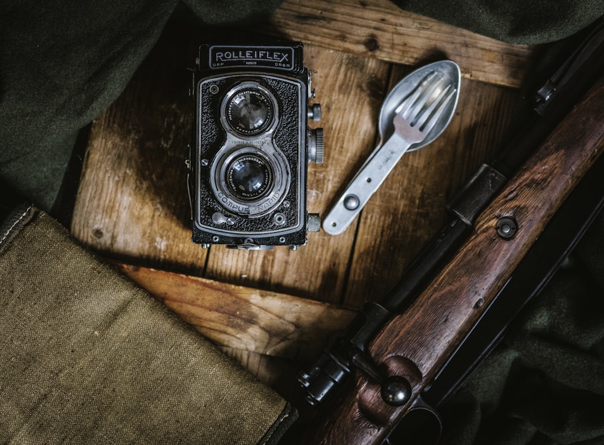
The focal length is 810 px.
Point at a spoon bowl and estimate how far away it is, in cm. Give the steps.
Location: (408, 89)
Edge pixels: (379, 144), (457, 65)
Apparent size = √((457 − 379)² + (144 − 65)²) = 111 px
True size ≈ 8.1 cm
Depth = focal length × true size / apparent size = 810 × 8.1 / 111 = 59.1 cm
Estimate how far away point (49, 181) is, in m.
0.58
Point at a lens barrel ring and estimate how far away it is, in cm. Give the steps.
Location: (249, 180)
Edge pixels: (210, 176), (288, 184)
Apparent size = √((288 − 210)² + (184 − 176)²) = 78 px
True size ≈ 5.2 cm
Depth = focal length × true size / apparent size = 810 × 5.2 / 78 = 54.0 cm
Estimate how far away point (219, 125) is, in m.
0.54
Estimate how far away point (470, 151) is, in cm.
60.0
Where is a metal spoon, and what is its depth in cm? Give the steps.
Location: (401, 133)
Edge pixels: (328, 232), (453, 61)
Apparent size = √((453 − 328)² + (232 − 61)²) = 212 px
True size ≈ 15.2 cm
Depth = focal length × true size / apparent size = 810 × 15.2 / 212 = 58.1 cm
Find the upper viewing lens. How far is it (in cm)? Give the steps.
Location: (249, 112)
Edge pixels: (239, 90), (259, 133)
Apparent size = √((259 − 239)² + (133 − 90)²) = 47 px
True size ≈ 3.1 cm
Depth = focal length × true size / apparent size = 810 × 3.1 / 47 = 53.4 cm
